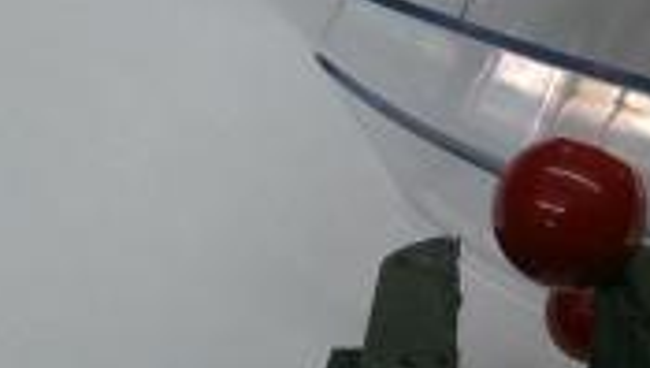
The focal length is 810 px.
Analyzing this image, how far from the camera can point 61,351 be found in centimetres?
19.8

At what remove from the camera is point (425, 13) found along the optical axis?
0.227 m

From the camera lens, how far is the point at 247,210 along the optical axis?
0.209 meters

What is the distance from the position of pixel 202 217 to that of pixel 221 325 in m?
0.032

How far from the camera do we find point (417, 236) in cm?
19.1

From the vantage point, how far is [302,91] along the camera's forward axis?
0.747 feet

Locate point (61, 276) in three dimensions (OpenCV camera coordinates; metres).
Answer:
(-0.064, 0.023, 0.211)

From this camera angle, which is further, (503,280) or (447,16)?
(447,16)

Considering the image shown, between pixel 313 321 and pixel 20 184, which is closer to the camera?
pixel 313 321

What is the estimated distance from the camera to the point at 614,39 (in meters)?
0.211

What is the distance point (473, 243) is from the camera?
185 mm

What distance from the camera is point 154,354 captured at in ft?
0.626

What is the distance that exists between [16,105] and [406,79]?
114mm

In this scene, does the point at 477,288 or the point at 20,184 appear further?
the point at 20,184

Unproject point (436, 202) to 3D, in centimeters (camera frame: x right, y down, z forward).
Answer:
(2.7, 0.5, 19.5)

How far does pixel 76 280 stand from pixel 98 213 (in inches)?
0.76

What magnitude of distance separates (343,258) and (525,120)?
58 millimetres

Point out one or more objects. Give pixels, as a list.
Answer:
- small glossy red knob (566, 206)
